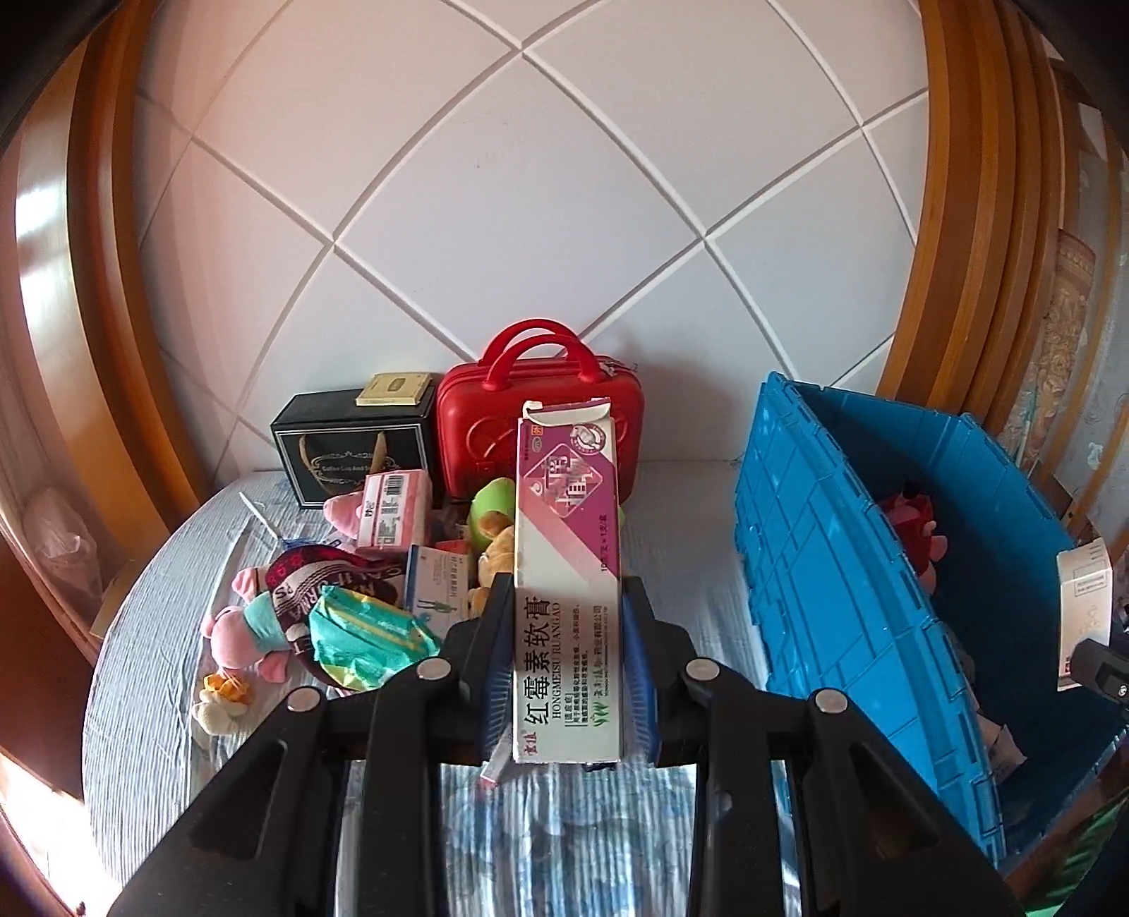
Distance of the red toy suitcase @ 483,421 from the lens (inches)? About 21.9 inches.
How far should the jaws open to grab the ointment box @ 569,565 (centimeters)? About 2.8 centimeters.
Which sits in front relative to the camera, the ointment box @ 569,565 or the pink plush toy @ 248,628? The ointment box.
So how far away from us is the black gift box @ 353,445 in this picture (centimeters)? About 61.4 centimeters.
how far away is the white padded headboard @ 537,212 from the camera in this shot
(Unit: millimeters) About 558 millimeters.
